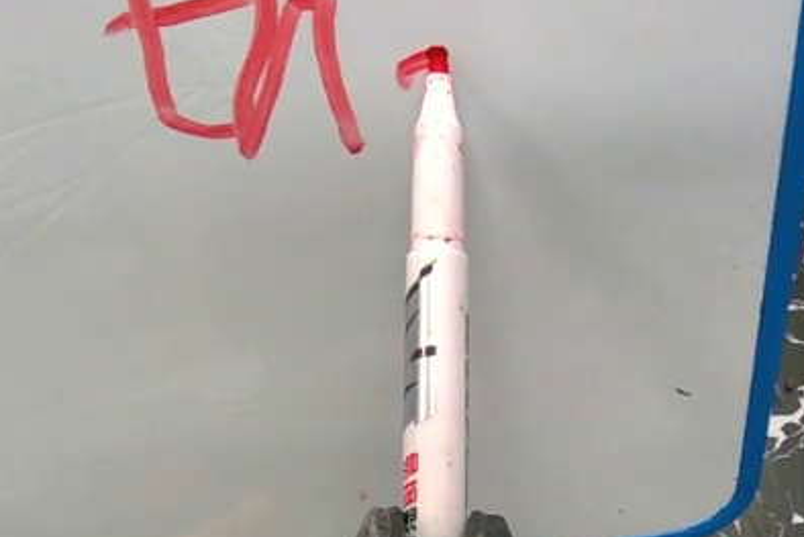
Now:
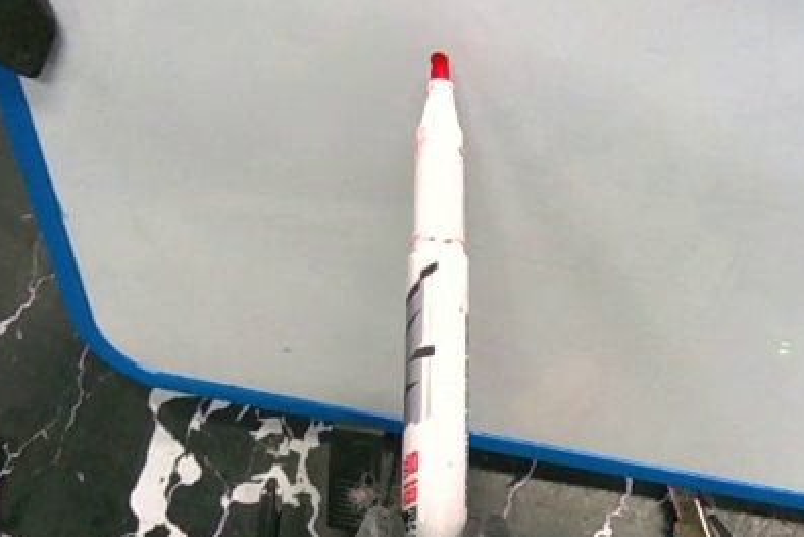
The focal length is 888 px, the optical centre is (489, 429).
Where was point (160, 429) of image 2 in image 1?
out of view
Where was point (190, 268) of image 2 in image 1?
out of view
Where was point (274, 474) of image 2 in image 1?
out of view
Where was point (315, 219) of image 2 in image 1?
out of view
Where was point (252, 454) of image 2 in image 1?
out of view
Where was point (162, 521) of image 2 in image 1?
out of view
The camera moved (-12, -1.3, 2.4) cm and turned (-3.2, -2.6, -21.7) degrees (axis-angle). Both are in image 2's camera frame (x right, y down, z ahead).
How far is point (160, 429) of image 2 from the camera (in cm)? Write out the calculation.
In image 1: out of view, so can't triangulate
Estimated depth: about 25.2 cm
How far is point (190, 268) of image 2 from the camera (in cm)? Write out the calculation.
In image 1: out of view, so can't triangulate
Estimated depth: about 19.6 cm
